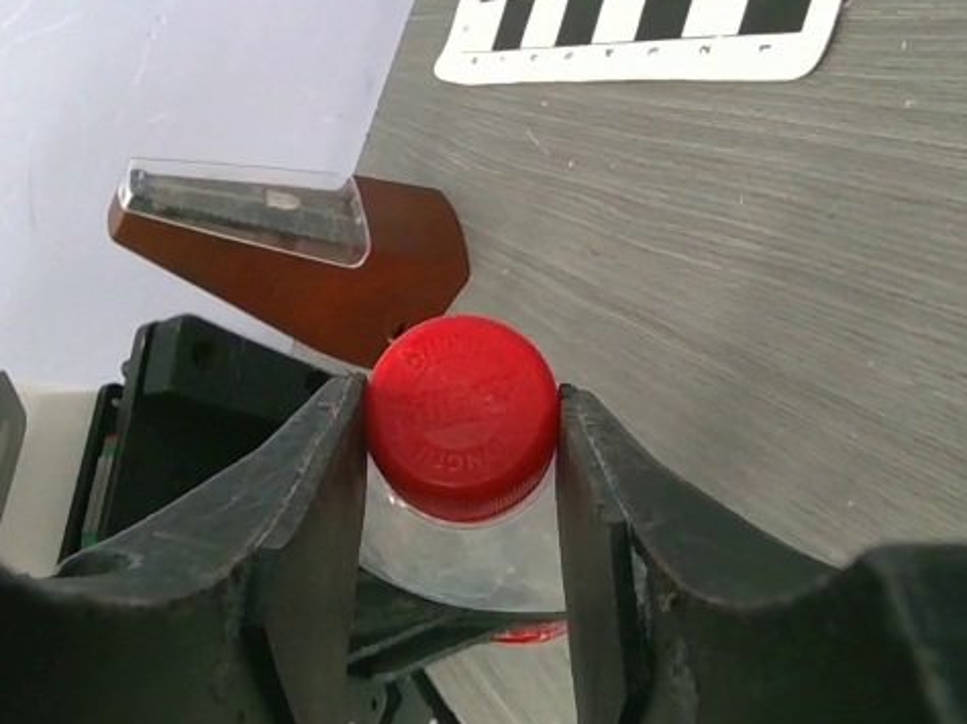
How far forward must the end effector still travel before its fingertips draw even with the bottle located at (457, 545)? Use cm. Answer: approx. 0.7cm
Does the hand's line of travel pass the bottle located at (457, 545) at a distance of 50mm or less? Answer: no
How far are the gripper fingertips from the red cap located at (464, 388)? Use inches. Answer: approx. 0.5in
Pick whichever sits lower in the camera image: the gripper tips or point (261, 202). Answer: the gripper tips
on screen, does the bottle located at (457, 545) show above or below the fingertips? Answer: below
